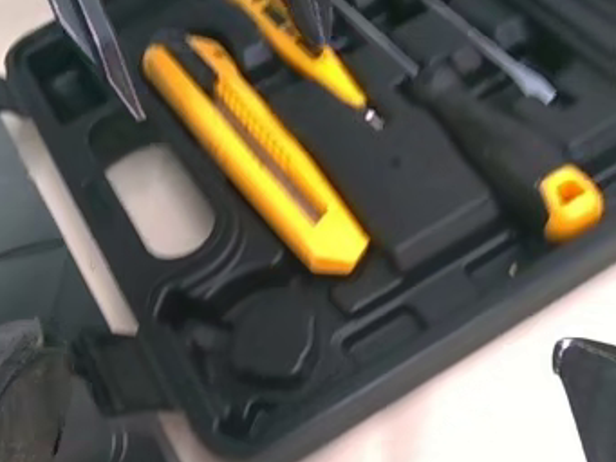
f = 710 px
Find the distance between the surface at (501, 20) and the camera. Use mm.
~285 mm

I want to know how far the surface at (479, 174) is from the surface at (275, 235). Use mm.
~72 mm

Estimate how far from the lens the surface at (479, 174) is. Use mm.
~247 mm

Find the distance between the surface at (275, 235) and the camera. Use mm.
~252 mm

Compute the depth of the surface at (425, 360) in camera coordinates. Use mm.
~209 mm

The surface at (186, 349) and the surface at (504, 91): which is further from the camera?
the surface at (504, 91)

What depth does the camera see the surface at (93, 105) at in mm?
~318 mm

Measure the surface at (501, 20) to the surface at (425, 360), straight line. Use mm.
~145 mm

